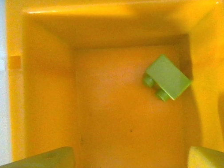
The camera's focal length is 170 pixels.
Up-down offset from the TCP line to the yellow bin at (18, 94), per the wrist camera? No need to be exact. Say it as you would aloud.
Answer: up thirty-two millimetres
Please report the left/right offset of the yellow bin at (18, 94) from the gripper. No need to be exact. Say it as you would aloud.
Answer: left fifty-eight millimetres
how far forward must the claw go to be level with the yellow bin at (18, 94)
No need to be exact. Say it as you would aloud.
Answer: ten millimetres
